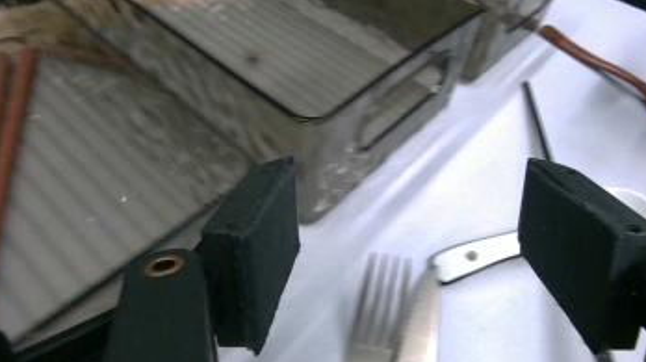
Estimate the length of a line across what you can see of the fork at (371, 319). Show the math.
Actual size ≈ 2.0 cm
Edge pixels: (355, 316), (398, 325)
Apparent size = √((398 − 355)² + (325 − 316)²) = 44 px
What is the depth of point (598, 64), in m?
0.35
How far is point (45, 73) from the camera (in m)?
0.25
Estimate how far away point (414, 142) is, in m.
0.27
